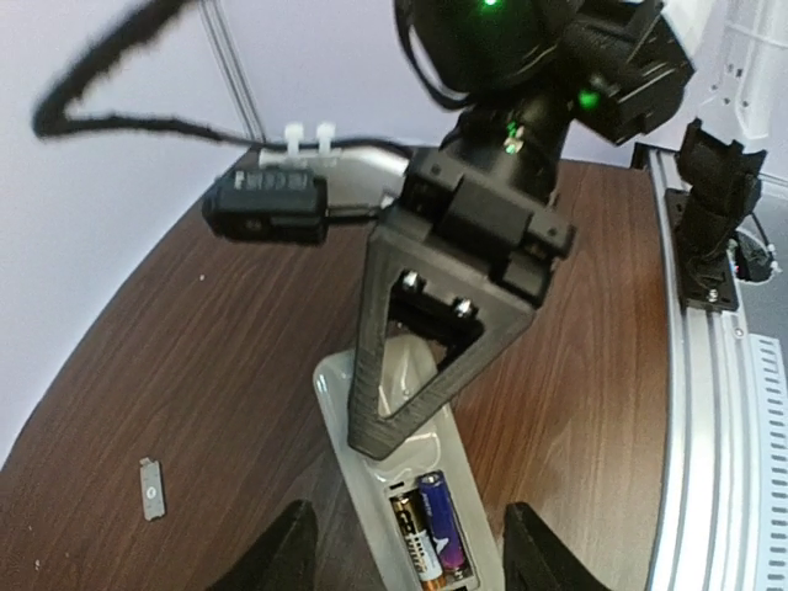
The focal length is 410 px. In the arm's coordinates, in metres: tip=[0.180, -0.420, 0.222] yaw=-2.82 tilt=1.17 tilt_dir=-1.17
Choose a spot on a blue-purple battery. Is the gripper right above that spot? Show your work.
Blue-purple battery: pixel (436, 498)
Spot straight below the gripper: (439, 557)
Gap right in the picture ≈ 0.001 m
Gap up in the picture ≈ 0.022 m
Picture right, in the arm's axes = (cos(yaw), sin(yaw)) = (cos(-2.82), sin(-2.82)) = (-0.949, -0.316)
Picture up, in the arm's axes = (-sin(yaw), cos(yaw)) = (0.316, -0.949)
Move = gap right · picture right + gap up · picture up = 0.001 · (-0.949, -0.316) + 0.022 · (0.316, -0.949) = (0.006, -0.021) m
Target = tip + move = (0.180, -0.420) + (0.006, -0.021) = (0.186, -0.441) m
Length of the move = √(0.006² + (-0.021)²) = 0.022 m
Lined up (within 0.02 m)? 0.022 ≥ 0.02, so no
